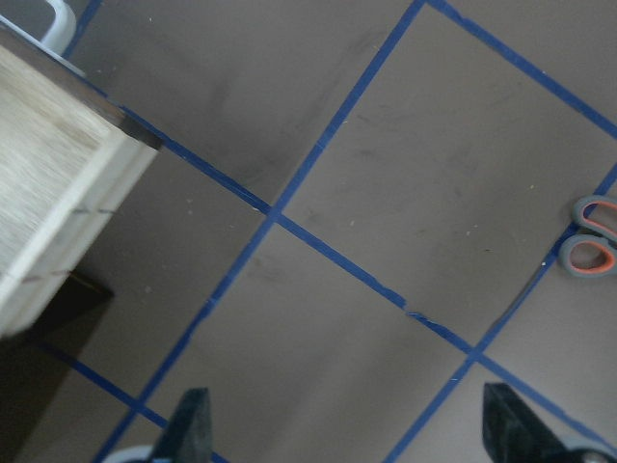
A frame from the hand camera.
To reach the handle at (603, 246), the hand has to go right.
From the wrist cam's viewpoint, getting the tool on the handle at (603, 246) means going up.
